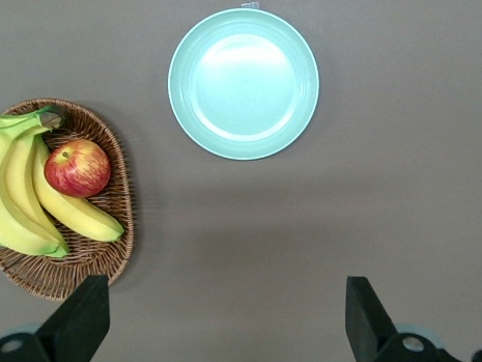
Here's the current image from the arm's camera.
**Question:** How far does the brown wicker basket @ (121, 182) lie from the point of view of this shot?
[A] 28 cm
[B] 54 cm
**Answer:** B

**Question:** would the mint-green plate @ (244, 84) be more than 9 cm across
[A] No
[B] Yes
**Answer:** B

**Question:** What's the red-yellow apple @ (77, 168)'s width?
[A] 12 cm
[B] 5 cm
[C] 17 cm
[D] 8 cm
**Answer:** D

